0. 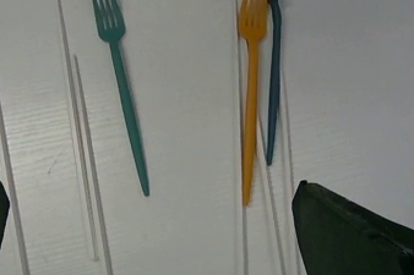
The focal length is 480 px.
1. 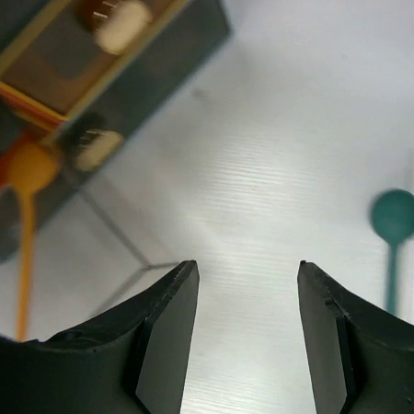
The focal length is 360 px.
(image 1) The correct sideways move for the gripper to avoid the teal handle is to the left.
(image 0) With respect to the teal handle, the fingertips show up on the right side of the frame.
